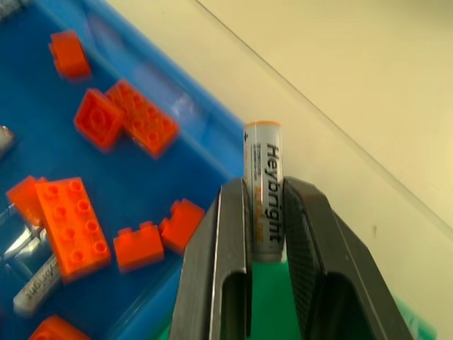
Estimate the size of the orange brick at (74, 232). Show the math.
Real size ≈ 6.6 cm
Edges: (56, 181), (89, 272)
Size in pixels = √((89 − 56)² + (272 − 181)²) = 97 px
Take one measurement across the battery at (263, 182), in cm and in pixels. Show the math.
Real size ≈ 4.6 cm
Edges: (262, 121), (265, 261)
Size in pixels = √((265 − 262)² + (261 − 121)²) = 140 px
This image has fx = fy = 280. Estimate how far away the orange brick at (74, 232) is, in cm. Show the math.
Distance = focal length × real size ÷ size in pixels = 280 × 6.6 ÷ 97 = 19.1 cm
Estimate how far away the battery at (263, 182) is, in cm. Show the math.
Distance = focal length × real size ÷ size in pixels = 280 × 4.6 ÷ 140 = 9.2 cm
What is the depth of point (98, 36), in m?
0.24
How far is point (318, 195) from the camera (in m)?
0.08
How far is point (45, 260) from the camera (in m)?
0.18
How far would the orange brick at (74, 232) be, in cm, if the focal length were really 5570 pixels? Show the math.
Distance = focal length × real size ÷ size in pixels = 5570 × 6.6 ÷ 97 = 379.0 cm
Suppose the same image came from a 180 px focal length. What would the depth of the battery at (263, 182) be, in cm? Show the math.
Distance = focal length × real size ÷ size in pixels = 180 × 4.6 ÷ 140 = 5.9 cm
